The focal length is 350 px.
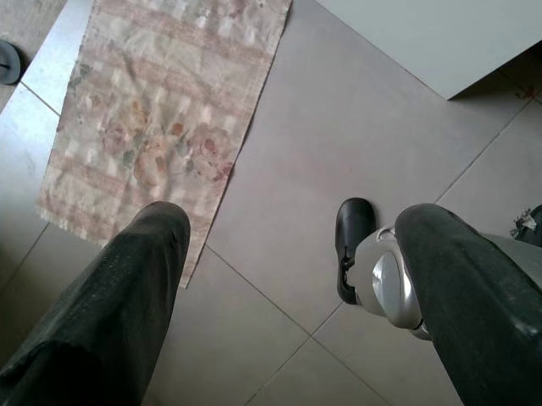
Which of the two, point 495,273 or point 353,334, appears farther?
point 353,334

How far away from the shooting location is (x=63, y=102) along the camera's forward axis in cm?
70.0

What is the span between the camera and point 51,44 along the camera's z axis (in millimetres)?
699

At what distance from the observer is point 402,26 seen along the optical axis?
48.1 centimetres

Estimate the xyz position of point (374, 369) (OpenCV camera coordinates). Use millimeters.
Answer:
(192, 318, 659)

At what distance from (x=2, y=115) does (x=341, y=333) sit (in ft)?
2.75

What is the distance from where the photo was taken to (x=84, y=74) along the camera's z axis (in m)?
0.69

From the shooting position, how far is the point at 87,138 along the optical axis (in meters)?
0.70

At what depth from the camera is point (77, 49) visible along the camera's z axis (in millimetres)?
687

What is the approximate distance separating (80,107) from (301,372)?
693 mm

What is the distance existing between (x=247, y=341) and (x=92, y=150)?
0.50 meters

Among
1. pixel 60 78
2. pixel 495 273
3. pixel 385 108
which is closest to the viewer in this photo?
pixel 495 273

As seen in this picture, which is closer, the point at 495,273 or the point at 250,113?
the point at 495,273

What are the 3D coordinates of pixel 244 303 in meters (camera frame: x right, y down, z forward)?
(-0.059, 0.198, 0.684)

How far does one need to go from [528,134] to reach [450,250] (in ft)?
2.14

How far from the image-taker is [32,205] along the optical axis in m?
0.73

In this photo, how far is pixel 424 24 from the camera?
436mm

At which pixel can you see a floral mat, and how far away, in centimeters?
[161,109], 66.6 centimeters
